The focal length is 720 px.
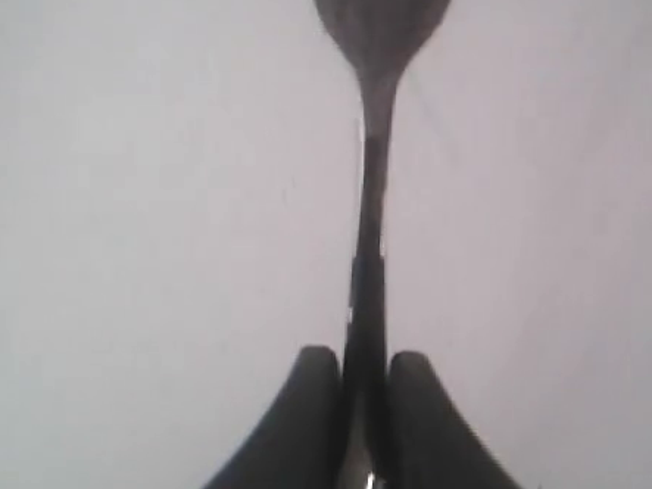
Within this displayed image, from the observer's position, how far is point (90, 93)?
24.0 centimetres

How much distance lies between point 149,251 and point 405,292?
82mm

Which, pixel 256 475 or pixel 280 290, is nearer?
pixel 256 475

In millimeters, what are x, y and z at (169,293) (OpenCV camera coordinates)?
(-49, 16, 233)

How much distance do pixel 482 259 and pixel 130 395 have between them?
11.8 centimetres

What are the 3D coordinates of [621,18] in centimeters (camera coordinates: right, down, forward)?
(8.8, -6.8, 21.4)

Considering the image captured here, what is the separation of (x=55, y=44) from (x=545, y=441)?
19.8 cm

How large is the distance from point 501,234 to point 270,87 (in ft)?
0.279

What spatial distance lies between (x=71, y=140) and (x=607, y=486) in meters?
0.198

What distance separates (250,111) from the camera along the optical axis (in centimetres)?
23.0

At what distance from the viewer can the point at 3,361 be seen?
0.241 m

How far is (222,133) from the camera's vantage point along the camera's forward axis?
23.1 cm

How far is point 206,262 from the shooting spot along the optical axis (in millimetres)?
231

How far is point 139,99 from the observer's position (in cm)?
23.6

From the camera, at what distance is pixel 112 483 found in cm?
23.4

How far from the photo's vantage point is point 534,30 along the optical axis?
0.218 meters

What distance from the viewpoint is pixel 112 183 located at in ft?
0.780

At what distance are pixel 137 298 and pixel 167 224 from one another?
0.083 feet

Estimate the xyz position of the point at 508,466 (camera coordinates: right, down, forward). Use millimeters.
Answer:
(55, 67, 215)

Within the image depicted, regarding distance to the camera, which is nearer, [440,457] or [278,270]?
[440,457]

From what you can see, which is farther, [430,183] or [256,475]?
[430,183]
